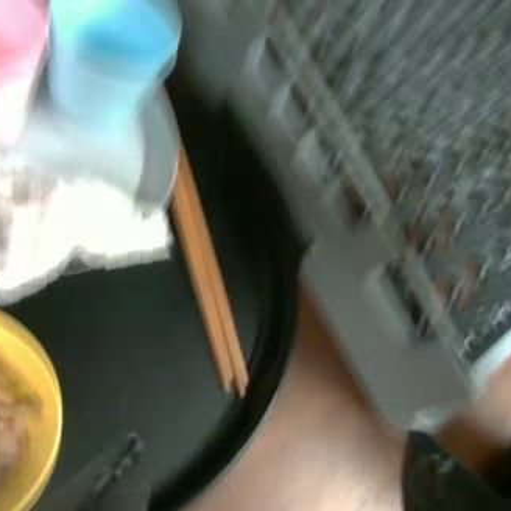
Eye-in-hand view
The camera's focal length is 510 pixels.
the light-blue cup separation from fingertips: 32.0 centimetres
